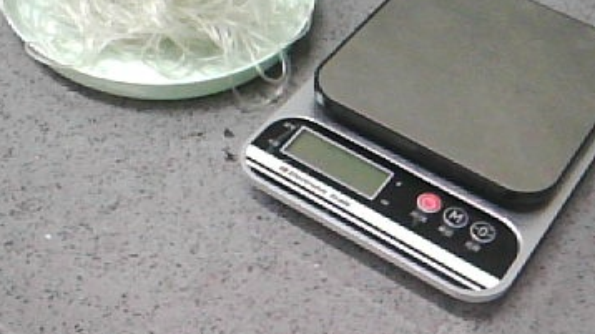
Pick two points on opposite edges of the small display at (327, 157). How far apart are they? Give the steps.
Physical size ≈ 5.3 cm
Edges: (291, 138), (382, 187)
Size in the image = √((382 - 291)² + (187 - 138)²) = 103 px
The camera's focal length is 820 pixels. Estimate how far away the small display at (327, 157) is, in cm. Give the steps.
Distance from the camera = focal length · physical size / size in the image = 820 · 5.3 / 103 = 42.2 cm
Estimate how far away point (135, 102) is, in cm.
45.1
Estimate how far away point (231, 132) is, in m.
0.443
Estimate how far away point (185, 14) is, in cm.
44.0
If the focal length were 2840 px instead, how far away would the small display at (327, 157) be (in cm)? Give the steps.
Distance from the camera = focal length · physical size / size in the image = 2840 · 5.3 / 103 = 146.1 cm
